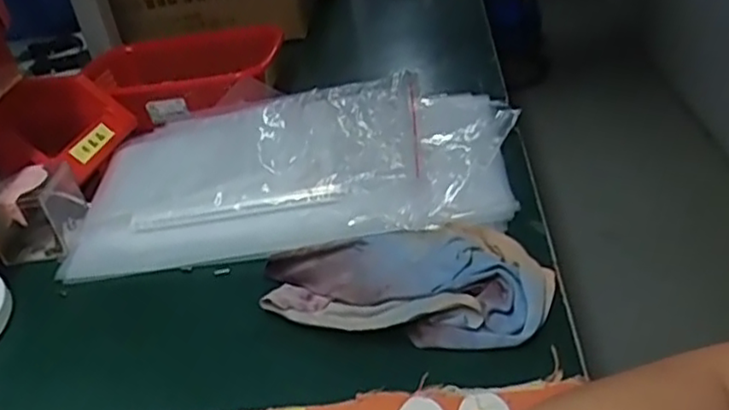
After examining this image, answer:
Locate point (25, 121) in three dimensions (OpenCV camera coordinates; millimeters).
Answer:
(-317, -78, 635)

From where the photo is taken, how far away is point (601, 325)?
68.25 inches

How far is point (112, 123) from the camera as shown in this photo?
2.088 ft

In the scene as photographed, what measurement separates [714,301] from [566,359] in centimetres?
141.1

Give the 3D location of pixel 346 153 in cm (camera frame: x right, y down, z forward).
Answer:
(-1.5, -4.2, 55.1)

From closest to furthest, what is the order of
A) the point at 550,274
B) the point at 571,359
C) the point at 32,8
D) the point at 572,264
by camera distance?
the point at 571,359, the point at 550,274, the point at 32,8, the point at 572,264

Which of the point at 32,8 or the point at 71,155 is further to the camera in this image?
the point at 32,8

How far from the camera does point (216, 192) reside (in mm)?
522

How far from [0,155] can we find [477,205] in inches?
15.38

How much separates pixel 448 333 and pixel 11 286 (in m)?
0.32

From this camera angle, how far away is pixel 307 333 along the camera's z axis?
0.41m

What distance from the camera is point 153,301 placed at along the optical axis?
18.20 inches

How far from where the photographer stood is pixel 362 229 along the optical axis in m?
0.48

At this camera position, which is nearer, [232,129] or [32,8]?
[232,129]

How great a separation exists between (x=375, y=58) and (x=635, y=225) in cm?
86.3

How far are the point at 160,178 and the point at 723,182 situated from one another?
1192mm

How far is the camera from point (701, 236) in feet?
4.89

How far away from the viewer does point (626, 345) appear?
5.684 feet

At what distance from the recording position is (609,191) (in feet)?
5.36

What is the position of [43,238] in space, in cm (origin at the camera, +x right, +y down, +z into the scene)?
(-25.2, 2.6, 53.2)

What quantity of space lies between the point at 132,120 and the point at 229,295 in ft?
0.88

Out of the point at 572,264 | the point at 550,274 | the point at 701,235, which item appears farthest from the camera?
the point at 572,264

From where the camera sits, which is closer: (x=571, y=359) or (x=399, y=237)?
(x=571, y=359)
